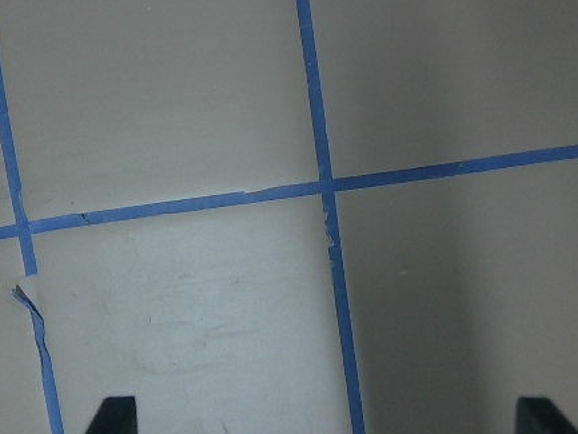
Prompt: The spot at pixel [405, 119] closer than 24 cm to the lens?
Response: No.

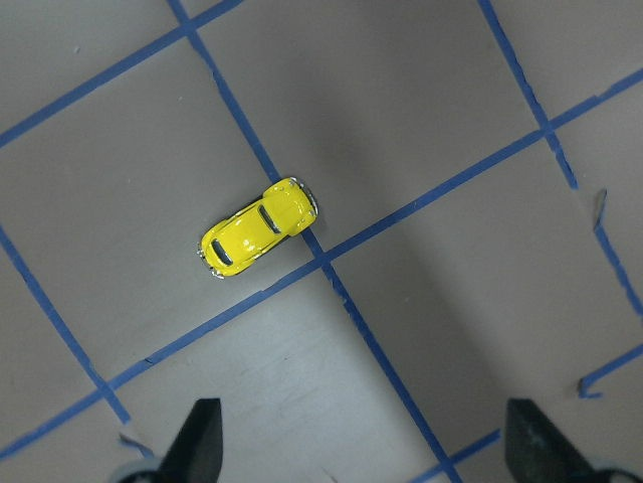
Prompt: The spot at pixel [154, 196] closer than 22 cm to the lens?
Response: No.

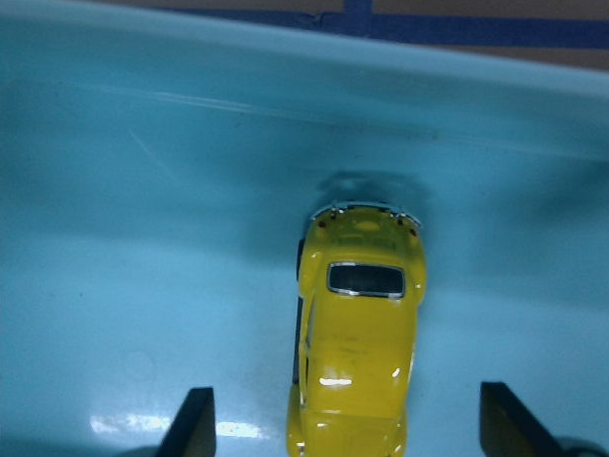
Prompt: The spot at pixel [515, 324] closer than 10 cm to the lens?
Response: No.

